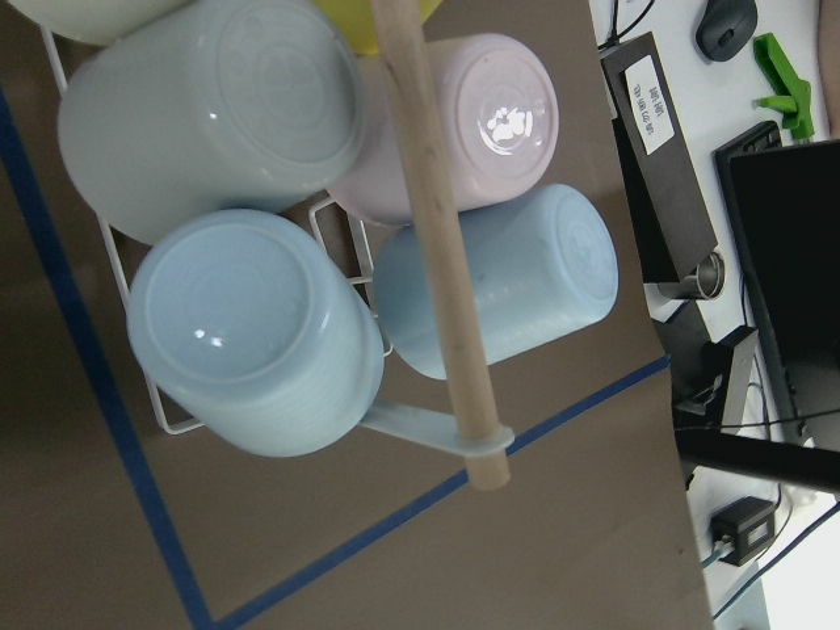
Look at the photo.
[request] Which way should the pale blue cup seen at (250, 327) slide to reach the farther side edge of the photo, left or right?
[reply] Right.
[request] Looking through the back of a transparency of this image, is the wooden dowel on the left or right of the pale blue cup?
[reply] Left.
